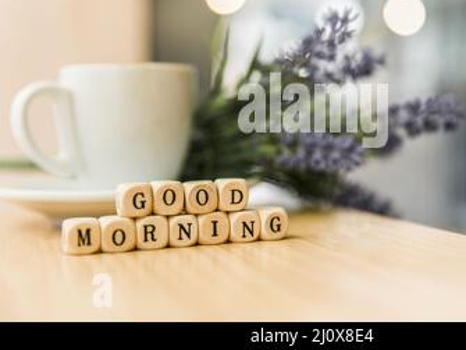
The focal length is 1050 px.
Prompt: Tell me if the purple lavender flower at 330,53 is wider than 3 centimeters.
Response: yes

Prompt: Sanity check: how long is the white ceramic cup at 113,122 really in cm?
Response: 11.1 centimeters

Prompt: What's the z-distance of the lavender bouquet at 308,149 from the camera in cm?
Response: 66.4 centimeters

